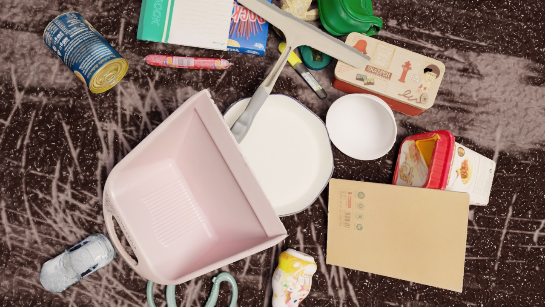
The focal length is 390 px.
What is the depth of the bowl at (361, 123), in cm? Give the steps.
Edges: (325, 125), (396, 125)
Real size ≈ 11.8 cm
Size in pixels = 396 - 325 = 71 px
Distance = focal length * real size / size in pixels = 390 * 11.8 / 71 = 64.8 cm
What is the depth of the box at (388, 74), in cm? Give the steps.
Edges: (336, 62), (436, 96)
Real size ≈ 18.0 cm
Size in pixels = sqrt((436 - 336)^2 + (96 - 62)^2) = 106 px
Distance = focal length * real size / size in pixels = 390 * 18.0 / 106 = 66.2 cm
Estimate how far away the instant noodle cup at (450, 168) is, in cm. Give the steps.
Edges: (398, 151), (493, 176)
Real size ≈ 16.1 cm
Size in pixels = sqrt((493 - 398)^2 + (176 - 151)^2) = 98 px
Distance = focal length * real size / size in pixels = 390 * 16.1 / 98 = 64.1 cm
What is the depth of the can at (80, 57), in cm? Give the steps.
Edges: (53, 19), (116, 84)
Real size ≈ 14.6 cm
Size in pixels = sqrt((116 - 53)^2 + (84 - 19)^2) = 91 px
Distance = focal length * real size / size in pixels = 390 * 14.6 / 91 = 62.6 cm
